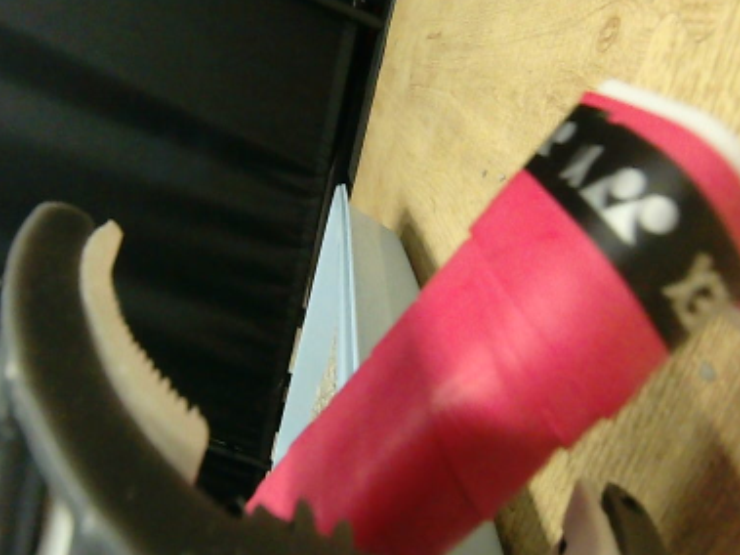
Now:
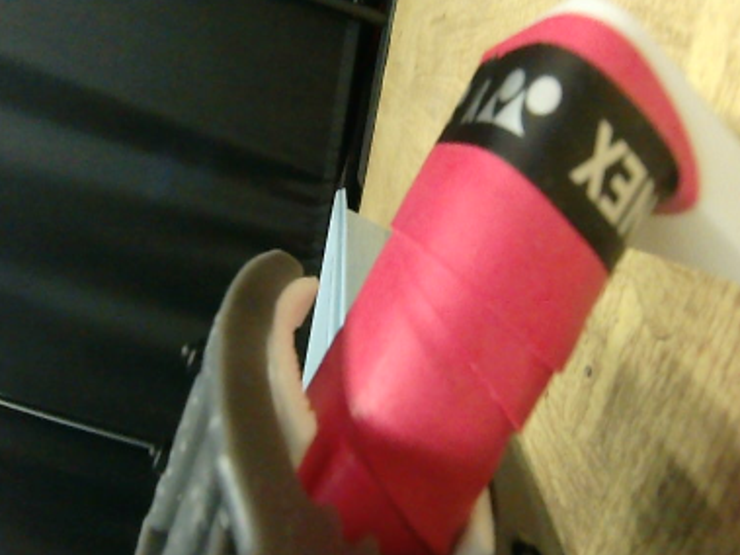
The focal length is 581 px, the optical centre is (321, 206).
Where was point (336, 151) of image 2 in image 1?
[329, 147]
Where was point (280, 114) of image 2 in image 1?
[270, 105]
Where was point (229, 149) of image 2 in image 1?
[219, 135]
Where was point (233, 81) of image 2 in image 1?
[227, 70]
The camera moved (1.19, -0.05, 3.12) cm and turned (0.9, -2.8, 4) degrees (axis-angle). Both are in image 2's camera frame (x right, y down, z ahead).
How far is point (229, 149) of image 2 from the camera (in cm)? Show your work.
Same point in image 1: (219, 135)
Lens distortion: small
Corrected for the turn = (219, 135) rotated by (-0.9, 2.8, -4) degrees = (244, 151)
Shift in x = 244 - 229 = 15 px
Pixels from centre = 244 - 321 = -77 px
Depth = (focal length * move right - pixels from centre * move ahead) / shift = (581 * 1.19 - (-77) * 3.12) / 15 = (691.39 - (-240.24)) / 15 = 931.63 / 15 = 62.1 cm
